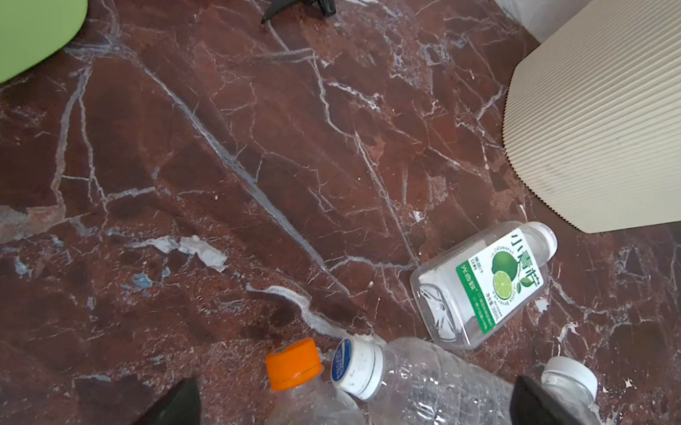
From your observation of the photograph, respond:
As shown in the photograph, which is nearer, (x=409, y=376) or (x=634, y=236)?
(x=409, y=376)

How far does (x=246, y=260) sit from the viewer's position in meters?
0.240

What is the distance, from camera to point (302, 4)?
0.316m

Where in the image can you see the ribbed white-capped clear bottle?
[439,402]

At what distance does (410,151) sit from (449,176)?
0.050 metres

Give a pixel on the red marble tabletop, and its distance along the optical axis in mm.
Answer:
(184, 164), 238 mm

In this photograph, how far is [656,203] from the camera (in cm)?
33.1

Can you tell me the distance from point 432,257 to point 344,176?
10.7 centimetres

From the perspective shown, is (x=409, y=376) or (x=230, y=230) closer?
(x=409, y=376)

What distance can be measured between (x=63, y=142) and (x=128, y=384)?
13.7 cm

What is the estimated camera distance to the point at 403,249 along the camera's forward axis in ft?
0.979

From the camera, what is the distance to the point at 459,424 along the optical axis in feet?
0.690

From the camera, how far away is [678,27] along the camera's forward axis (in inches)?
9.69

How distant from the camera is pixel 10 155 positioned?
19.9 cm

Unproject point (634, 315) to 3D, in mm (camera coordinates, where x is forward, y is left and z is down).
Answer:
(431, -380, 125)

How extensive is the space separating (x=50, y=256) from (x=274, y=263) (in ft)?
0.406

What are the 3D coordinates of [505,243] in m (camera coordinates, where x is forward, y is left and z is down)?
(0.297, -0.146, 0.025)

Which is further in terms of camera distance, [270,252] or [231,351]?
[270,252]

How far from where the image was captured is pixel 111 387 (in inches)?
7.61
